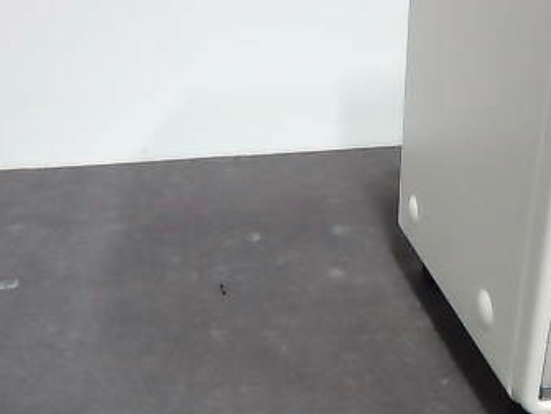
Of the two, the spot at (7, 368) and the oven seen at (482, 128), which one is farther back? That would be the spot at (7, 368).
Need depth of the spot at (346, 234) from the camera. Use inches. Close to 22.2 inches.
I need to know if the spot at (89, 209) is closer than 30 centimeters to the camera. no
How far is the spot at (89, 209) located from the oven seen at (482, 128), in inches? Best guess: 15.2 inches.
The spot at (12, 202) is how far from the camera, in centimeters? Somewhere near 65.0 centimeters.
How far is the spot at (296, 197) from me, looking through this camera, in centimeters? Maybe 63.7 centimeters.
